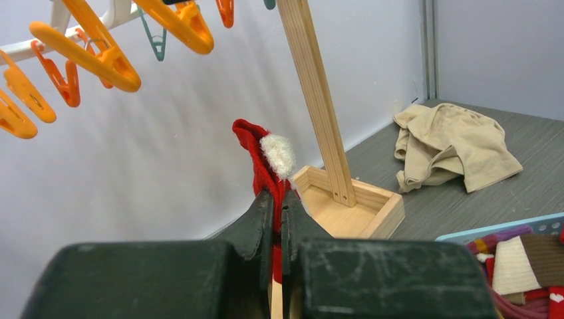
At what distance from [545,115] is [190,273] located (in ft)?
2.80

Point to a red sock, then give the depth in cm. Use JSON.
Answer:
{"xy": [256, 142], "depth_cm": 14.2}

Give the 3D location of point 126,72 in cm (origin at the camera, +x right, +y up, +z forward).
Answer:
(-9.7, 5.5, 17.8)

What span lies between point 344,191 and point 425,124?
0.936 feet

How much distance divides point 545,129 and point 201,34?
2.411 ft

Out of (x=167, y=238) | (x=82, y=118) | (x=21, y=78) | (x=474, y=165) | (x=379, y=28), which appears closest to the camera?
(x=21, y=78)

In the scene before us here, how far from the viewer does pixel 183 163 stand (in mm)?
591

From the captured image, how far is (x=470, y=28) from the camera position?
692 millimetres

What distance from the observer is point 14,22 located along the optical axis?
420 millimetres

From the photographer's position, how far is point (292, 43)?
43.0cm

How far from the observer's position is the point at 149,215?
1.935 feet

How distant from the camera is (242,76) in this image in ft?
1.93

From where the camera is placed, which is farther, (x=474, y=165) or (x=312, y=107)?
(x=474, y=165)

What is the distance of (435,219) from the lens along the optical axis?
496 millimetres

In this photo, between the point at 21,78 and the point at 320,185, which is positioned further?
the point at 320,185

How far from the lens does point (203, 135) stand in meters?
0.59

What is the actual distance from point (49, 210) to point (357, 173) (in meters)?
0.61

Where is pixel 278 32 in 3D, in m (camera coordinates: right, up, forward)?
(-0.007, 0.267, 0.593)
